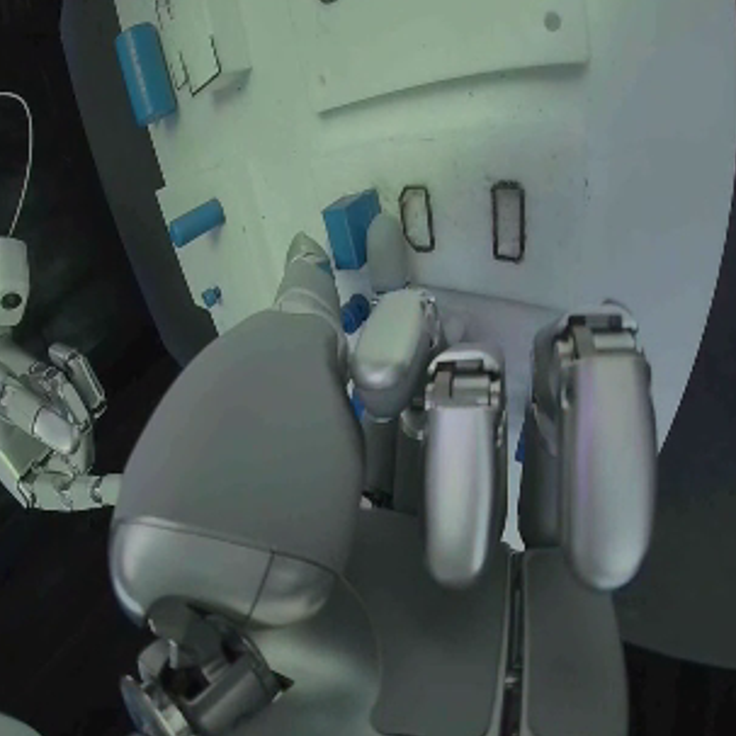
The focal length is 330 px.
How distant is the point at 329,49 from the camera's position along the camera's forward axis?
0.106 m

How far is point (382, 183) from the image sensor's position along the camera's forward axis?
0.128m

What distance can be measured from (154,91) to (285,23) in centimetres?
11.6

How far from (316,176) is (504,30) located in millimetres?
99

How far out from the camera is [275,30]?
11.6 centimetres

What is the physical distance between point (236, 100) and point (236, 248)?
0.276 feet

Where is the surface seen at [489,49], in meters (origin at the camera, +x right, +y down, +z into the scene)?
(0.040, -0.077, 0.080)

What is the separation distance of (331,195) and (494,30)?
94mm

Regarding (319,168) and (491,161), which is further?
(319,168)

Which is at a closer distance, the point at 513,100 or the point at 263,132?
the point at 513,100

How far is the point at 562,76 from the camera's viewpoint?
0.253ft

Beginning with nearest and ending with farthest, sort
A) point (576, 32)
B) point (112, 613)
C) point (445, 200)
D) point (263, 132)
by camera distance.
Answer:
point (576, 32) → point (445, 200) → point (263, 132) → point (112, 613)

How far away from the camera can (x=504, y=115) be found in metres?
0.092

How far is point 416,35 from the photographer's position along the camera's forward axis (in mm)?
88

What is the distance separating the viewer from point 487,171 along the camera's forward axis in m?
0.103

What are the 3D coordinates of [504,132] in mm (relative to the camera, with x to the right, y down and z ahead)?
(47, -61, 93)

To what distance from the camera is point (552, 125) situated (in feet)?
0.279

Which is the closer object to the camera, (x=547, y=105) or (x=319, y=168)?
(x=547, y=105)

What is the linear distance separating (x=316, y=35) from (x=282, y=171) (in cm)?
6.4

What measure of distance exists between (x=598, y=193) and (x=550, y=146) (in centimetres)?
2.1

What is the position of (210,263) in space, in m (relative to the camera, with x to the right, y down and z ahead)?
(-0.127, -0.066, 0.240)

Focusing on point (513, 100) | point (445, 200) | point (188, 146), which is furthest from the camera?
point (188, 146)

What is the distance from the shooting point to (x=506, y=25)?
73mm
